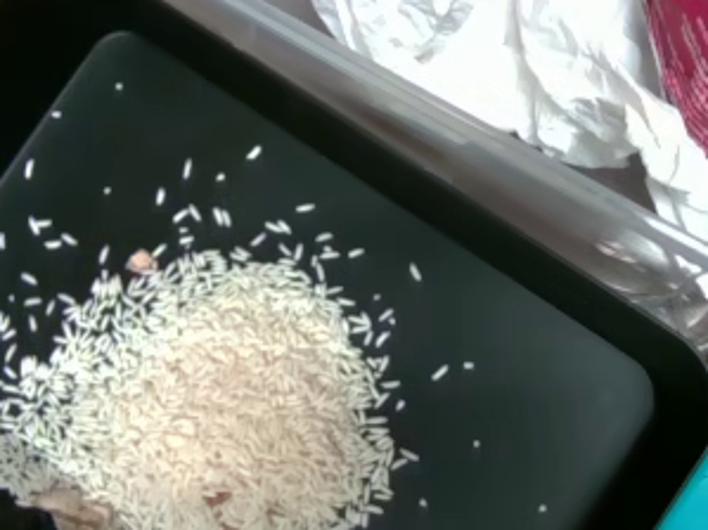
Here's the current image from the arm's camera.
Input: The spot at pixel (576, 216) vs the spot at pixel (24, 150): is the first one nearer the camera? (yes/no)
Output: Yes.
Input: how far away is the spot at pixel (481, 8) from the camera in this shot
In millimetres, please.
Output: 250
Input: Does the spot at pixel (389, 199) fall at a range of less than 500 mm from the camera? (yes/no)
Output: Yes.
Input: What depth does the camera see the spot at pixel (363, 431) at? In millimetres, please.
Output: 270
